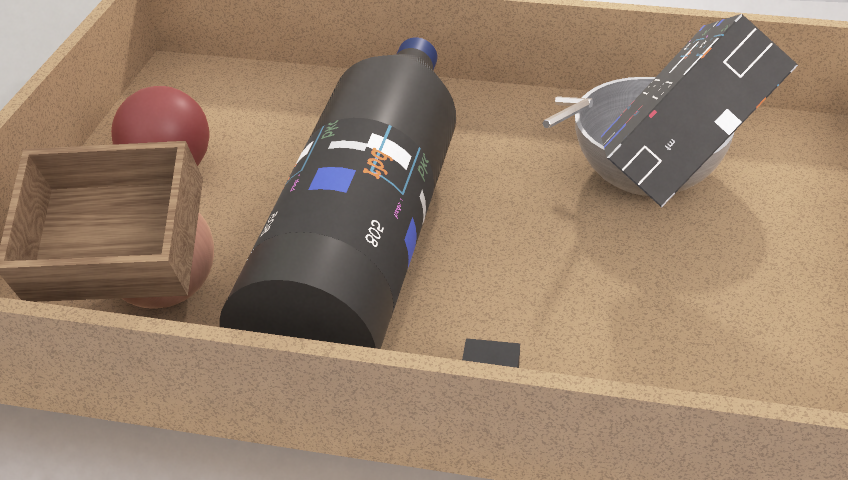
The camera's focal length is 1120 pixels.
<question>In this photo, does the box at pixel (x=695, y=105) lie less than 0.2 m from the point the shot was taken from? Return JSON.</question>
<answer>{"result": false}</answer>
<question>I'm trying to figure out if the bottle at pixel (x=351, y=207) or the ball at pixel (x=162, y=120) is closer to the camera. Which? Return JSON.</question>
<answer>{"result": "bottle"}</answer>
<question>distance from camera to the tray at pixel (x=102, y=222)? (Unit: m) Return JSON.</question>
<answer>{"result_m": 0.651}</answer>
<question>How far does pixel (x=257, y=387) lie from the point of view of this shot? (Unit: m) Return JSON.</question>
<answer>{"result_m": 0.584}</answer>
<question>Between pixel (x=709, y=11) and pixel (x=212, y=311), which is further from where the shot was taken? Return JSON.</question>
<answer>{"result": "pixel (x=709, y=11)"}</answer>
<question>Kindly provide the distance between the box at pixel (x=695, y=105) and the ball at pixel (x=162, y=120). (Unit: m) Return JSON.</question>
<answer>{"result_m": 0.371}</answer>
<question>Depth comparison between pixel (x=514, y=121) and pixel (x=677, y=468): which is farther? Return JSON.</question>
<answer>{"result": "pixel (x=514, y=121)"}</answer>
